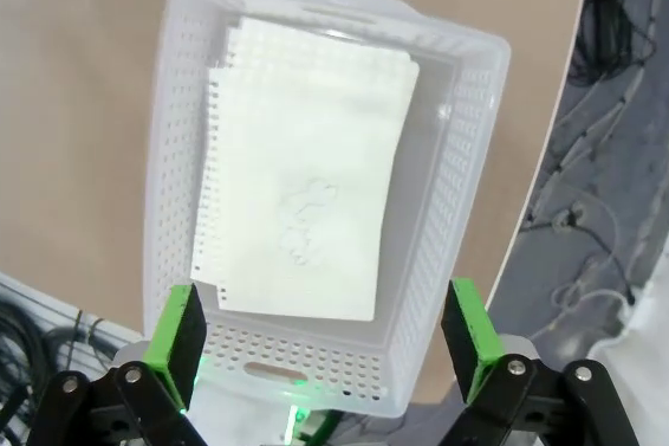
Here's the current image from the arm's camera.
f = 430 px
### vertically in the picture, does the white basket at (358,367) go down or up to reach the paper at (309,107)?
up

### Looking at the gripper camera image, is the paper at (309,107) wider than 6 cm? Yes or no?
Yes

